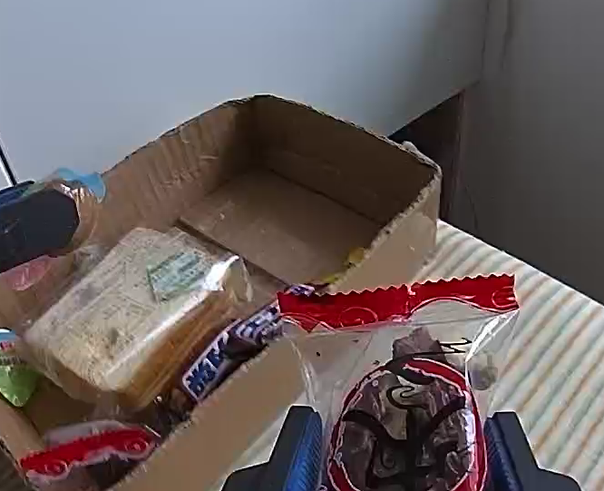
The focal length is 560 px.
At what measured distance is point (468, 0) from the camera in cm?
65.1

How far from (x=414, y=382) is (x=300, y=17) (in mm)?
451

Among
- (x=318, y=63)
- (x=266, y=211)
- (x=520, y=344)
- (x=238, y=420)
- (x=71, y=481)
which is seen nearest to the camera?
(x=71, y=481)

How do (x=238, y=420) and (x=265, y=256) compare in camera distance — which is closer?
(x=238, y=420)

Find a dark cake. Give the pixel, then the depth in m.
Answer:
(406, 472), 0.091 m

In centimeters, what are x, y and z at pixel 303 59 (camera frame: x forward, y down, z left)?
(51.5, -17.7, 0.3)

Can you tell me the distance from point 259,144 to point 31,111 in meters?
0.170

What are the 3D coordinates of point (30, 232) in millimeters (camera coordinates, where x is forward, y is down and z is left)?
(151, -5, 80)

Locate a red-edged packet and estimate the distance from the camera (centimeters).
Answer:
(83, 445), 19.1 centimeters

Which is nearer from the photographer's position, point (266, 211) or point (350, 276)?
point (350, 276)

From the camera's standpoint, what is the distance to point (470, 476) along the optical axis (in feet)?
0.293

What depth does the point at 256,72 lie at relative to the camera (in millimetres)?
484

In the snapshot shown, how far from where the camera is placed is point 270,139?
1.304ft

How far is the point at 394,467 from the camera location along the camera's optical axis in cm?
9.2

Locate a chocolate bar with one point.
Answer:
[228,355]

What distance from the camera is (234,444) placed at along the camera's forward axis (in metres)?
0.243

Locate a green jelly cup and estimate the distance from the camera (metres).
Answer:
(8, 362), 0.283 metres

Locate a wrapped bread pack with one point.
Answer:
(131, 317)

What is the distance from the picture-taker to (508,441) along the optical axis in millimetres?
95

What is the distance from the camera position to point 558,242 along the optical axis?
797mm

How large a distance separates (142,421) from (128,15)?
0.911 feet

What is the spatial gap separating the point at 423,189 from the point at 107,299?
179mm
